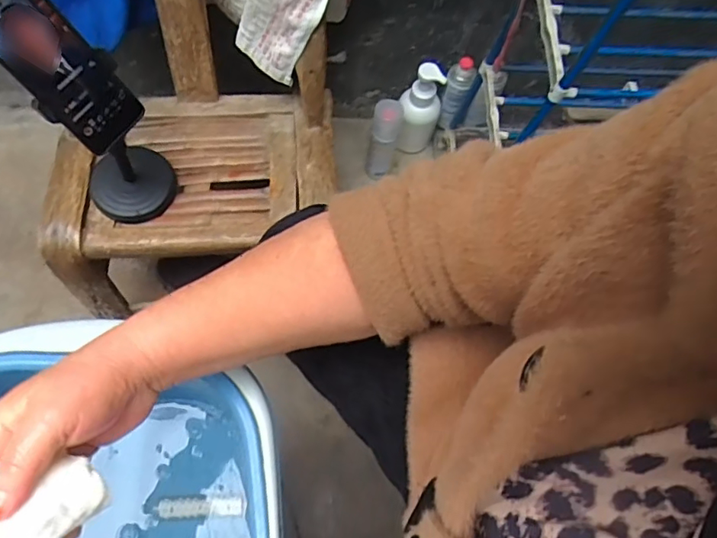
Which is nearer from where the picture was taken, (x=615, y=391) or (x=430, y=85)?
(x=615, y=391)

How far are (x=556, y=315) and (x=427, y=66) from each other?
0.77 meters

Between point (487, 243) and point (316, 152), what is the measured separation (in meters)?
0.51

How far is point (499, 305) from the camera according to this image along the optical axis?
1.089 feet

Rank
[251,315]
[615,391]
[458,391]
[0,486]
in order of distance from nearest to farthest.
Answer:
1. [615,391]
2. [0,486]
3. [251,315]
4. [458,391]

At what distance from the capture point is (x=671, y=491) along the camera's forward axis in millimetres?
211

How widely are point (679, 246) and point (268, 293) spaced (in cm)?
22.6

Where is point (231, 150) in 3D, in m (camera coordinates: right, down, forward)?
(-0.185, -0.171, 0.790)

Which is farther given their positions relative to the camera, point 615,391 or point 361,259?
point 361,259

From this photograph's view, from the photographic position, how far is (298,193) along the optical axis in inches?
29.69

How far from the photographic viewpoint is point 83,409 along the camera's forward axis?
0.29 meters

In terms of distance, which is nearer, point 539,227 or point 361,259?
point 539,227

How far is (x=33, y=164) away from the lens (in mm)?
1156

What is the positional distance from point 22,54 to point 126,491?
0.43 m

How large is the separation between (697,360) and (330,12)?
78.4 cm

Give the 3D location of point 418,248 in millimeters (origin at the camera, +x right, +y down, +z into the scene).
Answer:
(37, -13, 339)

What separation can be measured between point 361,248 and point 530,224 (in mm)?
106

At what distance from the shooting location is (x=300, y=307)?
0.35 meters

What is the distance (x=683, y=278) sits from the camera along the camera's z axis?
0.19 metres

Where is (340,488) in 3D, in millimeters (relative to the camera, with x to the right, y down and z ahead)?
(-29, 341, 847)

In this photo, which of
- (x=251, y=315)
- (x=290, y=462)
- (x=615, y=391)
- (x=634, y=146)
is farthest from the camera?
(x=290, y=462)

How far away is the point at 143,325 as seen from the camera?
329 mm

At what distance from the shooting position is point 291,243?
0.36m
